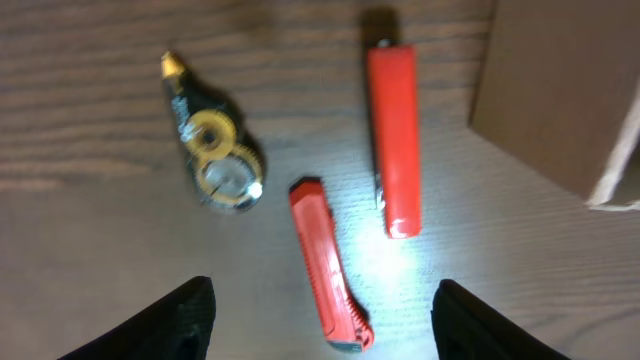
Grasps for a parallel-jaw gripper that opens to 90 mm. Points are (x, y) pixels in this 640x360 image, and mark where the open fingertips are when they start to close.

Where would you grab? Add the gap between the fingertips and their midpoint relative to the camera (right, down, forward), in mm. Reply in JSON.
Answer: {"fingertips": [[352, 141], [426, 132]], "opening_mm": 44, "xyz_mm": [39, -26, 191]}

